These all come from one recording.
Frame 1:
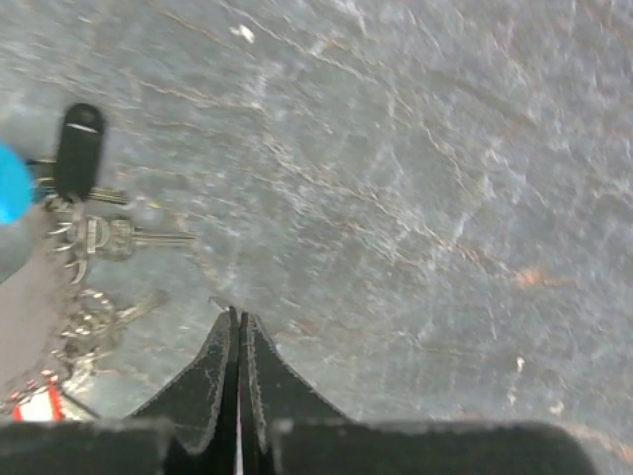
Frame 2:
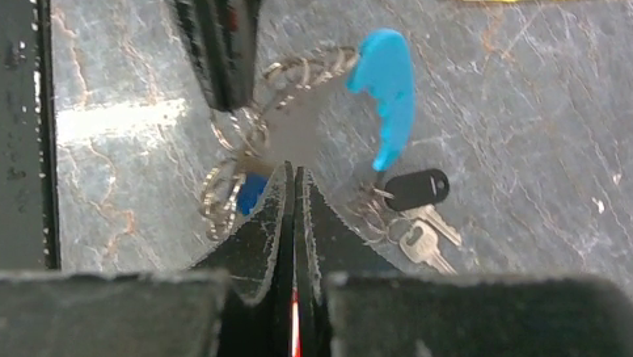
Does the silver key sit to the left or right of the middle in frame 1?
left
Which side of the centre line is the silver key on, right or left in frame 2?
right
